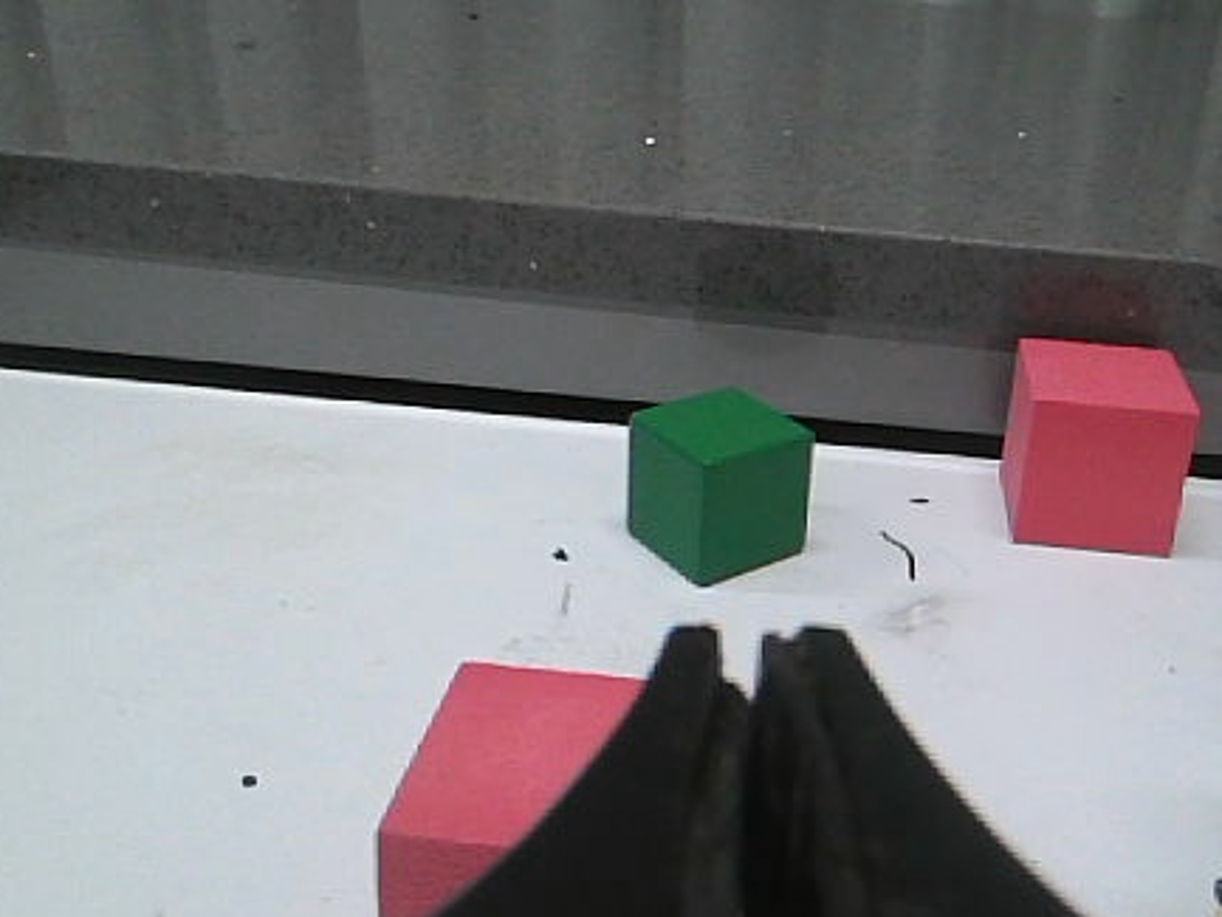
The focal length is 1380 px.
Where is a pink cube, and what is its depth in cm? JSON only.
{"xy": [1099, 444], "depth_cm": 50.8}
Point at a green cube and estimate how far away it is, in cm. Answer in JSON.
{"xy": [718, 461], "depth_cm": 46.9}
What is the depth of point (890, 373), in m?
0.59
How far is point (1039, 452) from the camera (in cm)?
51.2
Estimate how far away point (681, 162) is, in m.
0.63
